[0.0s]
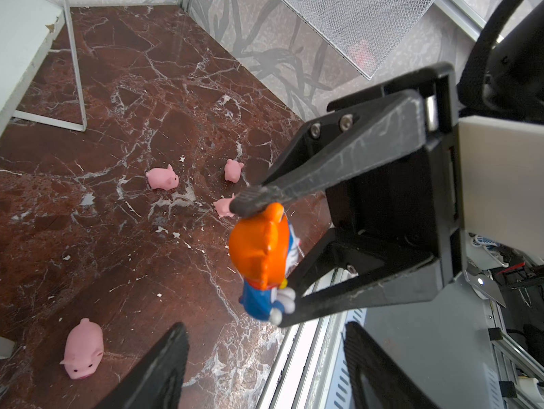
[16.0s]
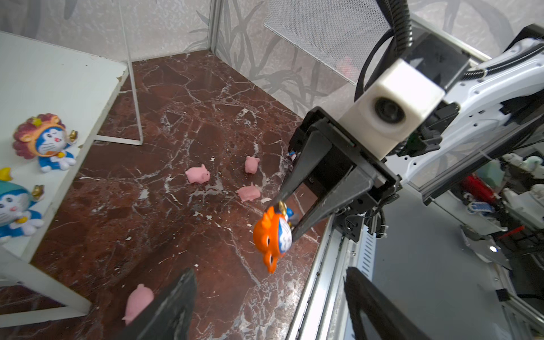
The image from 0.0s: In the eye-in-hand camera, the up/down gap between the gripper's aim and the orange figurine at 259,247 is 0.04 m up.
